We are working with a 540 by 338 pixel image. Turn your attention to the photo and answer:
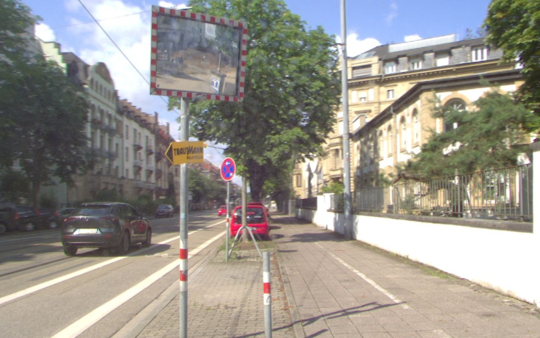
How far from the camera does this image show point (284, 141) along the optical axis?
86.4 feet

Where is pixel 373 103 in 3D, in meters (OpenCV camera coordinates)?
(12.64, -7.67, 54.70)

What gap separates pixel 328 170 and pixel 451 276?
56.4 metres

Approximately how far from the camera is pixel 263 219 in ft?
59.6

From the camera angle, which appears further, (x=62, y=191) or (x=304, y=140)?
(x=62, y=191)

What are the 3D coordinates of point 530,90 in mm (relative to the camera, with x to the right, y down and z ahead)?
(10758, -3099, 18735)

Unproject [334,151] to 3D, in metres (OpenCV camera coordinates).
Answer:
(8.40, -2.10, 58.39)

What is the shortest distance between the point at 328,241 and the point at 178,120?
75.7 feet

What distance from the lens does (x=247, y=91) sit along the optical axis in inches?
169

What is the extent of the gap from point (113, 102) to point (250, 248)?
56.2 meters

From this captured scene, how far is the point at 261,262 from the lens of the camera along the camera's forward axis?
10725 mm

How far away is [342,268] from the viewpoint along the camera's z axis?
890cm

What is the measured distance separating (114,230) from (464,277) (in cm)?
892

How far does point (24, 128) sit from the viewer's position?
3181 centimetres

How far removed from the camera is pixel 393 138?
32.3 metres

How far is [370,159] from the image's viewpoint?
3943cm

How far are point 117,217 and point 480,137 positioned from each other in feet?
48.0

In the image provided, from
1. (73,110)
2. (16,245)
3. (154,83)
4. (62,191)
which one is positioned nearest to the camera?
(154,83)

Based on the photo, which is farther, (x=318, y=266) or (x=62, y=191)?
(x=62, y=191)

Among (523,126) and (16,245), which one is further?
(523,126)

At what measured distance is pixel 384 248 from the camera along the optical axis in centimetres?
1211

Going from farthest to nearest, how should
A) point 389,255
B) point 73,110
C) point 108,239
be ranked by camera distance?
point 73,110
point 108,239
point 389,255

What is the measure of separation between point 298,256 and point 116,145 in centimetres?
5946
